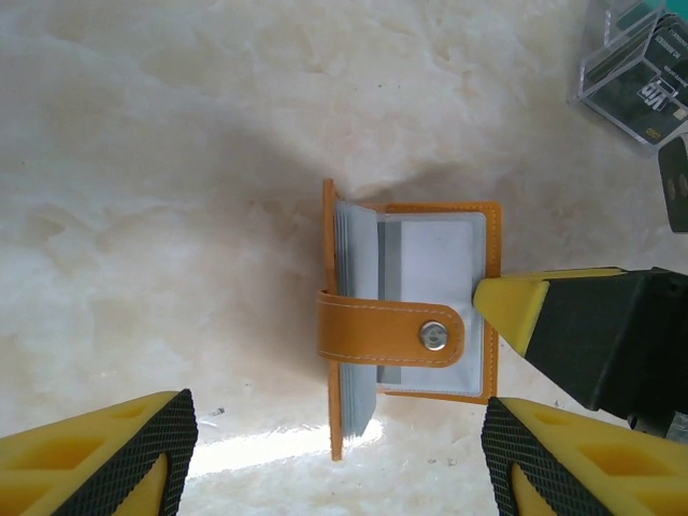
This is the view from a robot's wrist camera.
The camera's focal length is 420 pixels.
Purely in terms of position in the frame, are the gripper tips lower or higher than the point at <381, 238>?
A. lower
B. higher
A.
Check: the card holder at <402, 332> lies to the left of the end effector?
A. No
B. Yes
A.
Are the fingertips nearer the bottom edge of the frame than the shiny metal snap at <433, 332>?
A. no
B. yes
B.
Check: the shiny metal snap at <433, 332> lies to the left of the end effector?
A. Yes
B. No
B.
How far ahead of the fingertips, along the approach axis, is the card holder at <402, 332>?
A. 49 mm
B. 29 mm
A.
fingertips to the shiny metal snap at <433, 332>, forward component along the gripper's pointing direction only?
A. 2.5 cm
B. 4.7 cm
B.
